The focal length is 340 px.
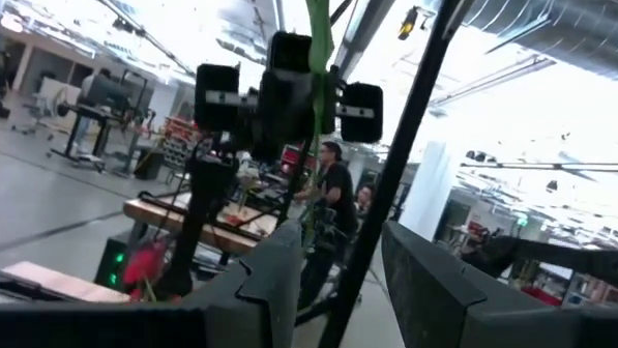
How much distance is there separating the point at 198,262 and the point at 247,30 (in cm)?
348.0

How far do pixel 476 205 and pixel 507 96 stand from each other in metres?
1.806

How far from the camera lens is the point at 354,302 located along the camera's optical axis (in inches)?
27.30

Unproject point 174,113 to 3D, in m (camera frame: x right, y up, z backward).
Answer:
(-2.031, 0.914, -5.113)

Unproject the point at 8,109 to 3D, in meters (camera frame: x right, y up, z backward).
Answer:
(-4.113, 0.886, -4.652)

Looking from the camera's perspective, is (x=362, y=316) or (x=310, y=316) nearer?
(x=310, y=316)

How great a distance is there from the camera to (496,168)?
16.112 ft

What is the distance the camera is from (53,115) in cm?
479.6

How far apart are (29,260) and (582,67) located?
420.6 cm

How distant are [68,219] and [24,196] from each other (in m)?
0.629

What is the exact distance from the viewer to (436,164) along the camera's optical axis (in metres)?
4.841

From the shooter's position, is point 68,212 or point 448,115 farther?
point 448,115

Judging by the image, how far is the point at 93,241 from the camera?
2976 mm

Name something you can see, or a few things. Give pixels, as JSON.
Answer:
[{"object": "green stem", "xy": [319, 32]}]

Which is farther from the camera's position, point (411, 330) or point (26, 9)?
point (26, 9)

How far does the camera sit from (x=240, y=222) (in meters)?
2.027

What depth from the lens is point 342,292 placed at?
688mm

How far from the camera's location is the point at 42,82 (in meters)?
4.737
